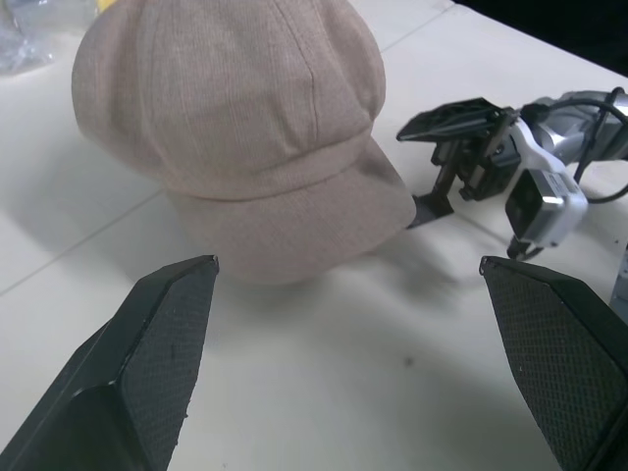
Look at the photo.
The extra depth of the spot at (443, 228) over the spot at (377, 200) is 0.117 m.
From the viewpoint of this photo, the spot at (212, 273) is 0.101 m away.
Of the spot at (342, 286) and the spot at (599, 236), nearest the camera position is the spot at (342, 286).
